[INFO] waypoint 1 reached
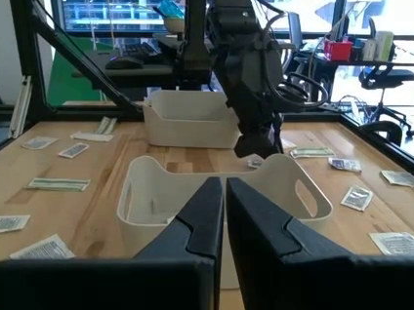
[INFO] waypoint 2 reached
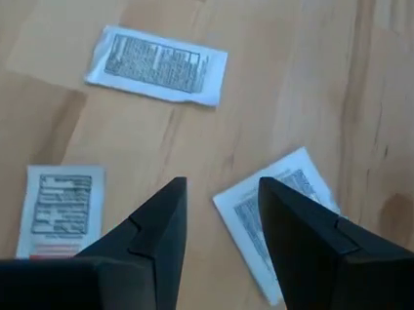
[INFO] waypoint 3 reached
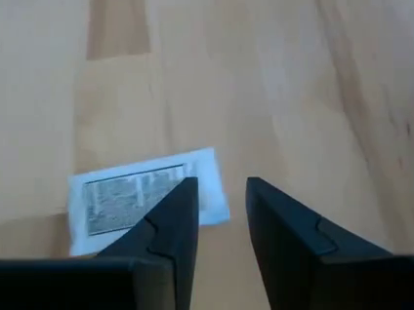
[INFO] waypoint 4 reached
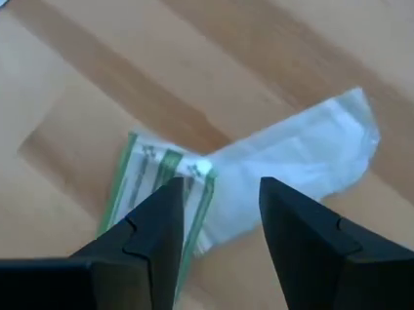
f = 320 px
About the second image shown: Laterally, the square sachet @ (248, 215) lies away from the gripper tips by 12 millimetres right.
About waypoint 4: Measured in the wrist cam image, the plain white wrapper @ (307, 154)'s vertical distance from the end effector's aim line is 4 millimetres up.
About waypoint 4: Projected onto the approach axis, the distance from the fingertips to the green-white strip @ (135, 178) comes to 20 millimetres.
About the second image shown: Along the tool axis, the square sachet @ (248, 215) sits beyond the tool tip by 23 millimetres.
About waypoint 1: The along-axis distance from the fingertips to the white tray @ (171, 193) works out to 245 millimetres.
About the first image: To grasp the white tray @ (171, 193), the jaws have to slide left.
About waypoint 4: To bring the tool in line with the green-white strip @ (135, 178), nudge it left.
